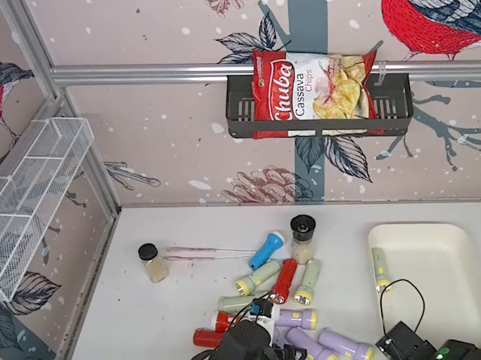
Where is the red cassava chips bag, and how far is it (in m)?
(286, 85), 0.886 m
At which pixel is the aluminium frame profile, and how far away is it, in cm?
(390, 72), 95.8 cm
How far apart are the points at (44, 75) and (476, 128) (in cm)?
104.8
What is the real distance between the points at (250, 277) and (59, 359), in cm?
48.5
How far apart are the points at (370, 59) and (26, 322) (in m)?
0.91
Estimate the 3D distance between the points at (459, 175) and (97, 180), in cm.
103.1
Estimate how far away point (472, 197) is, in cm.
128.8
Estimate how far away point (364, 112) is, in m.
0.89
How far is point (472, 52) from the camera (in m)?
0.95
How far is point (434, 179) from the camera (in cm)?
123.3
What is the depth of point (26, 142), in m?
0.86
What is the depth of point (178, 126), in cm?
108.5
